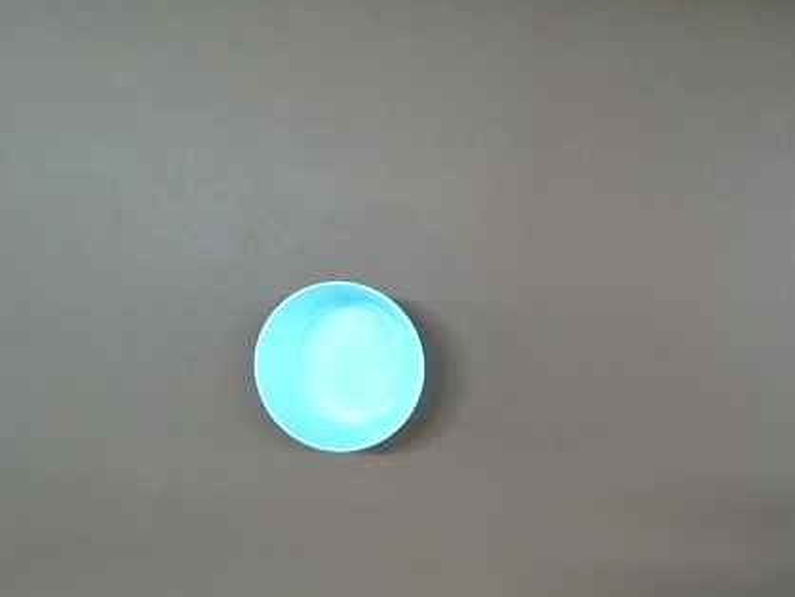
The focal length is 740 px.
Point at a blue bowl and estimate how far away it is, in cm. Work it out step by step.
Location: (339, 362)
Opposite edges: (339, 282), (339, 451)
Apparent size = 451 − 282 = 169 px
True size ≈ 12.2 cm
Depth = focal length × true size ÷ apparent size = 740 × 12.2 ÷ 169 = 53.4 cm
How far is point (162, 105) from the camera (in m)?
0.55
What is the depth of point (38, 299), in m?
0.56
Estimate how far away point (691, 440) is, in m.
0.56
